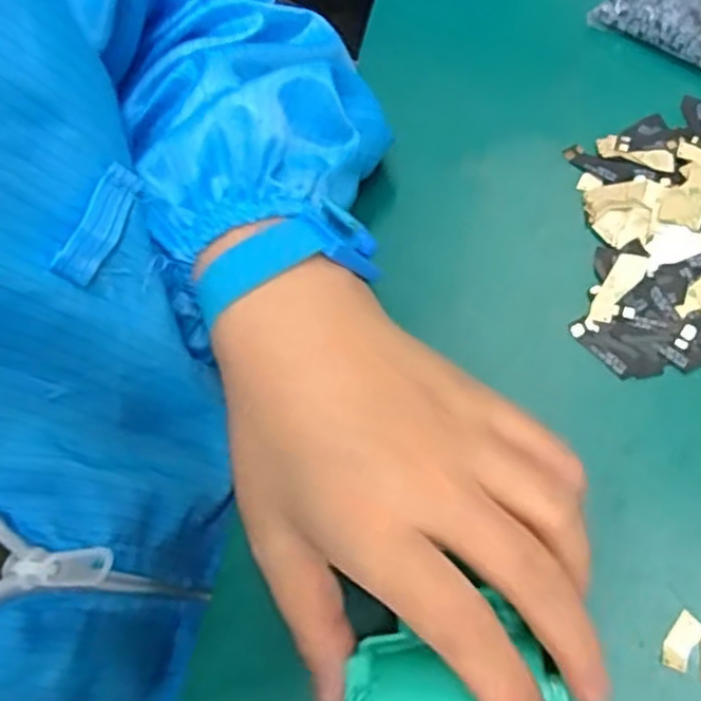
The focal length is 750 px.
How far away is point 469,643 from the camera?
0.766 feet

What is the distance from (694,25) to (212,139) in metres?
0.256

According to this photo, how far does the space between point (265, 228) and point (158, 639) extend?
6.35 inches

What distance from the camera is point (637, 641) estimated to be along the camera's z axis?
294mm

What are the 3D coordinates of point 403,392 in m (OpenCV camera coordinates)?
(0.021, 0.013, 0.268)

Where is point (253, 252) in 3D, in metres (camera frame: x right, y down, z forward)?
(-0.032, -0.038, 0.290)

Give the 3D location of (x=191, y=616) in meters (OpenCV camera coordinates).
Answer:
(-0.057, 0.103, 0.353)

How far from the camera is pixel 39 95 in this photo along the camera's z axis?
246 millimetres

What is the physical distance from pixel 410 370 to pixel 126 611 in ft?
0.404

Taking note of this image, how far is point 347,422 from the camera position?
0.849 ft

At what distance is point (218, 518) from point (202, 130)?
0.160m

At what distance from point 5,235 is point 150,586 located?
133mm

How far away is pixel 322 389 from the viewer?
0.265 meters

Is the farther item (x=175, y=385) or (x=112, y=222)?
(x=175, y=385)

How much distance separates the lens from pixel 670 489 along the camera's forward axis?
30.7cm

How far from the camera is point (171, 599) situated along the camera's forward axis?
332mm

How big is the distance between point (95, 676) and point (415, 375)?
14.1 centimetres

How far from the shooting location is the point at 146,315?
0.286 m

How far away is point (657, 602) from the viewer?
296 millimetres
